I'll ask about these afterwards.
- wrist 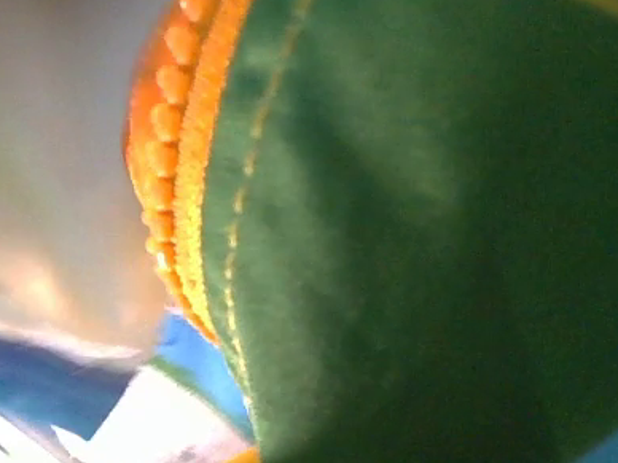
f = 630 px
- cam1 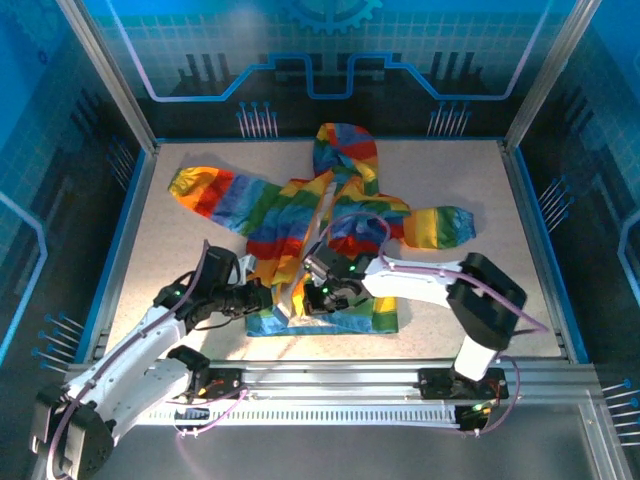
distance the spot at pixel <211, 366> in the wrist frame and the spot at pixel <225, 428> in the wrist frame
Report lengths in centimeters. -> 1.8 centimeters
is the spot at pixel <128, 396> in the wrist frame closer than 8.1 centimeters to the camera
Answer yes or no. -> no
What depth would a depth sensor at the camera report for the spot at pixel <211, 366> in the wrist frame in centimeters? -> 15.9 centimeters
